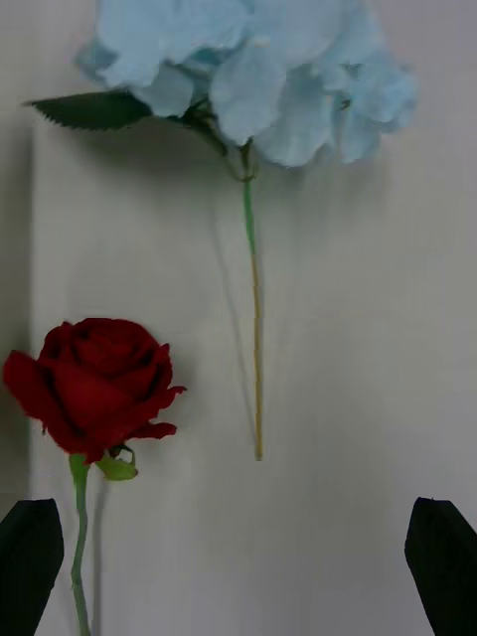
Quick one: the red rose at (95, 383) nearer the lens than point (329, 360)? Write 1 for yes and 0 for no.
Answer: 1
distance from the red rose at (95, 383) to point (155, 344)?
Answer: roughly 6.2 cm
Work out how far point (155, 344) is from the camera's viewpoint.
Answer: roughly 24.0 cm
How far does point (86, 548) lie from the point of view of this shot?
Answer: roughly 24.5 cm
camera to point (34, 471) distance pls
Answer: roughly 24.0 cm
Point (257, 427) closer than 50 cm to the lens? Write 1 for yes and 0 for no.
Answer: 1
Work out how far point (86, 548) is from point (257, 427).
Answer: roughly 13.2 cm
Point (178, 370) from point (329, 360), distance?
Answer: roughly 10.6 cm
